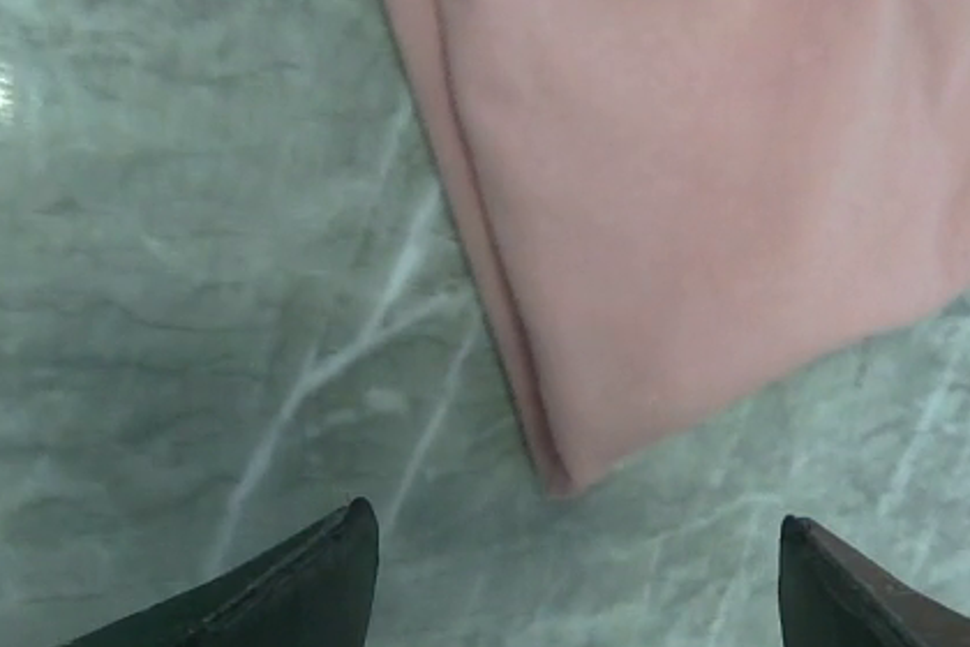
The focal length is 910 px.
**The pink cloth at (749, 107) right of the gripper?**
yes

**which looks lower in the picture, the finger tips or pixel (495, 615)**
pixel (495, 615)

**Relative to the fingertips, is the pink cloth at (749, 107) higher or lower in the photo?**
higher

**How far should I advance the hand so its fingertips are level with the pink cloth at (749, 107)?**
around 0.106 m

